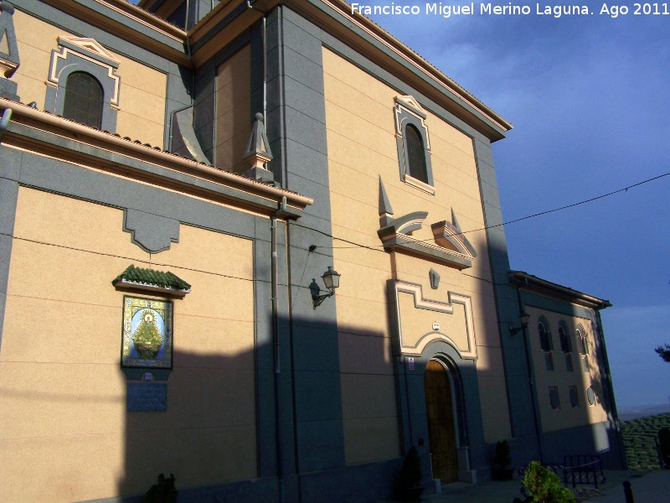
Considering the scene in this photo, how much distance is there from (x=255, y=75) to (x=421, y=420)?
26.4 feet

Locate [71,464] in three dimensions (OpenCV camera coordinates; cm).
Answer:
(-327, 264, 723)

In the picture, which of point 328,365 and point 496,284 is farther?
point 496,284

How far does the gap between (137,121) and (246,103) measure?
2.37 m

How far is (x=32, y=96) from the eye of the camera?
1089cm

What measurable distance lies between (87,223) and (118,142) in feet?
4.12

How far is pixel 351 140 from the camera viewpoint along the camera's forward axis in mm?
12961

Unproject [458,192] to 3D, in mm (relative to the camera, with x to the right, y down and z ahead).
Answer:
(3460, -1654, 16344)

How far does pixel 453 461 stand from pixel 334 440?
168 inches

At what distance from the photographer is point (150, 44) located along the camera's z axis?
1327 cm

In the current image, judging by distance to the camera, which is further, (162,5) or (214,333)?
(162,5)

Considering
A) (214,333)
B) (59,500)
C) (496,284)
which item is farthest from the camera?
(496,284)

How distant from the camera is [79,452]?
7344 mm

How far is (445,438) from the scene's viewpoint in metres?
13.2

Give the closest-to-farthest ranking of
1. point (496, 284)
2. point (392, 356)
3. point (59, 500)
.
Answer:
point (59, 500) → point (392, 356) → point (496, 284)

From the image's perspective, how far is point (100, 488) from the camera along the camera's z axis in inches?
291

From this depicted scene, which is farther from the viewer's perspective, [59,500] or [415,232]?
[415,232]

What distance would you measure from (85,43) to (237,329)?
23.1 feet

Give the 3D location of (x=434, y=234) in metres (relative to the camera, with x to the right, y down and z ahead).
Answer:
(2.45, -0.42, 14.42)

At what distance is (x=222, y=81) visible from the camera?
1340 centimetres

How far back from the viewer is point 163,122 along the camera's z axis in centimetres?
1309

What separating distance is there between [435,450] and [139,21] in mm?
11540

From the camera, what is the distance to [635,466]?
80.1 feet
